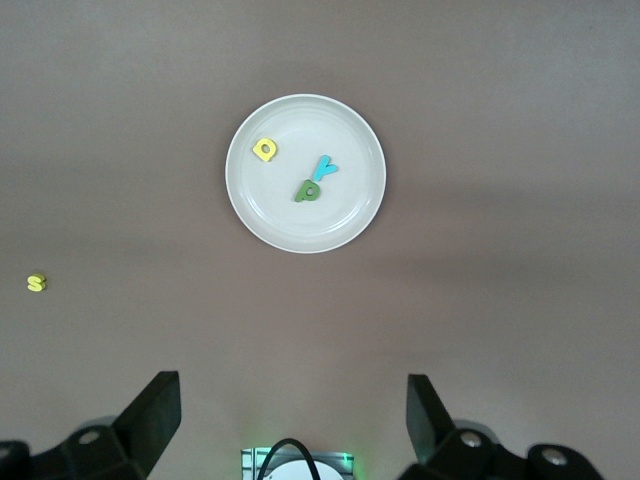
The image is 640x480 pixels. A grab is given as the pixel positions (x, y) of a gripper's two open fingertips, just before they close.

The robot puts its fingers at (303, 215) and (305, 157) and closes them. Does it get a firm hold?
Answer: Yes

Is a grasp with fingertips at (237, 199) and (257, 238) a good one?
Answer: No

